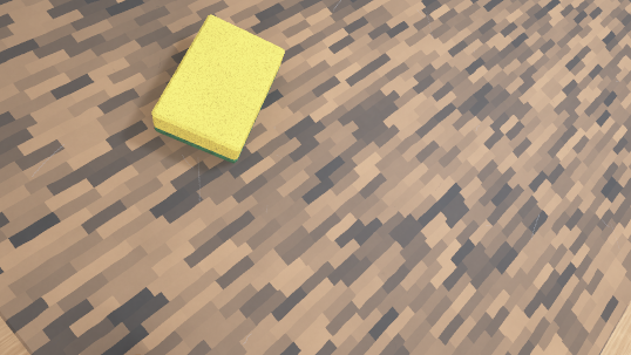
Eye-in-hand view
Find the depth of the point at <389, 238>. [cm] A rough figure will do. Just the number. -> 33
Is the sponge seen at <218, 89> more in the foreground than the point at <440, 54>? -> yep
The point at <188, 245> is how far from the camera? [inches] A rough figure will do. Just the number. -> 11
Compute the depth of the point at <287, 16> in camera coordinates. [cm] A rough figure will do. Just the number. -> 38
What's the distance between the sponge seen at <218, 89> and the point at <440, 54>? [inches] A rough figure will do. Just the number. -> 9
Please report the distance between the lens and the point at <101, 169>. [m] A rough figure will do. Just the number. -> 0.29
